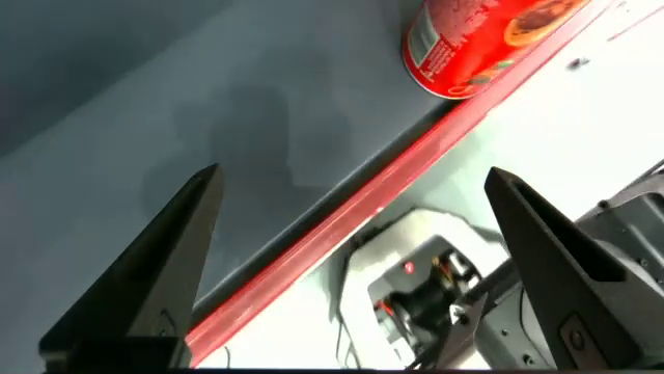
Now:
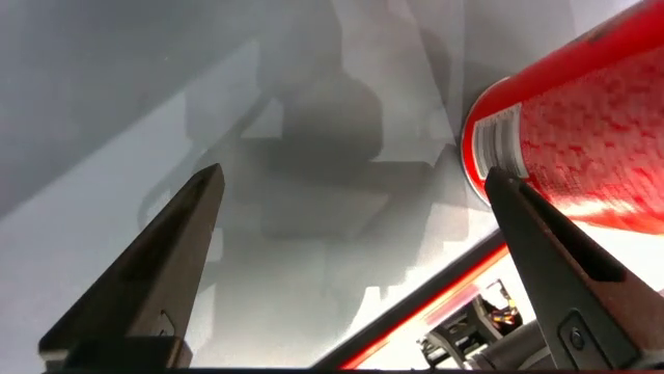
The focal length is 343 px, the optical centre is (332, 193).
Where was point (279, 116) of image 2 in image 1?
[302, 25]
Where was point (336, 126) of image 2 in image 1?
[342, 31]
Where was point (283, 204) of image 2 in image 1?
[309, 83]
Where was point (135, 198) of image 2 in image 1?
[199, 82]
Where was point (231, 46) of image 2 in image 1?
out of view
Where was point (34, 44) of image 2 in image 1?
out of view
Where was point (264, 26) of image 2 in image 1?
out of view
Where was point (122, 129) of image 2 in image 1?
[189, 35]
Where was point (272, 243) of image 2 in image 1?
[302, 110]
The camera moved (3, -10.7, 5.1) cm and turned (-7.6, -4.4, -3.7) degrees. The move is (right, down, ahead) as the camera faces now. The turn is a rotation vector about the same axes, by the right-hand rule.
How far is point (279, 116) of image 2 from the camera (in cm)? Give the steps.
In image 1: (302, 25)
Lens distortion: small
With the camera's turn undone = (302, 25) rotated by (7.6, 4.4, 3.7) degrees = (340, -36)
Shift in y = -36 - 116 = -152 px
Pixels from centre = -36 - 193 = -229 px
Depth = (focal length * move down - pixels from centre * move ahead) / shift = (343 * (-10.7) - (-229) * 5.1) / (-152) = (-3670.1 - (-1167.9)) / (-152) = -2502.2 / (-152) = 16.5 cm
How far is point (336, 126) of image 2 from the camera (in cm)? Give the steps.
In image 1: (342, 31)
Lens distortion: small
With the camera's turn undone = (342, 31) rotated by (7.6, 4.4, 3.7) degrees = (383, -28)
Shift in y = -28 - 126 = -154 px
Pixels from centre = -28 - 193 = -221 px
Depth = (focal length * move down - pixels from centre * move ahead) / shift = (343 * (-10.7) - (-221) * 5.1) / (-154) = (-3670.1 - (-1127.1)) / (-154) = -2543 / (-154) = 16.5 cm
